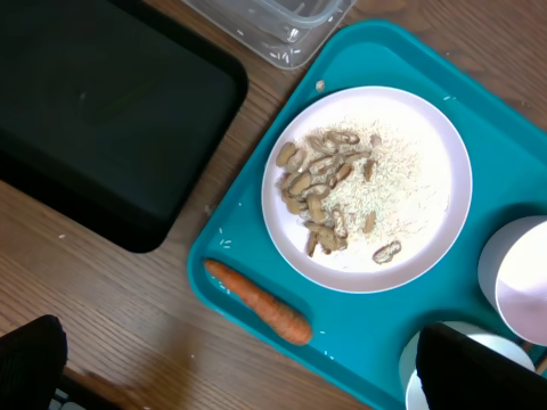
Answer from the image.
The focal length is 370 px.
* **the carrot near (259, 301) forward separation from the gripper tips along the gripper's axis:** 203 mm
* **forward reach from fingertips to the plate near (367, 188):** 234 mm
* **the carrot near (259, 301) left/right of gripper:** Right
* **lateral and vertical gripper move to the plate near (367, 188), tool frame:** 111 mm right; 60 mm down
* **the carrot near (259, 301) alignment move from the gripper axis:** 15 mm right; 162 mm down
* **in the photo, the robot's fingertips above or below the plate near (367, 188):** Below
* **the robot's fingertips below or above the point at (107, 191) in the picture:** Below
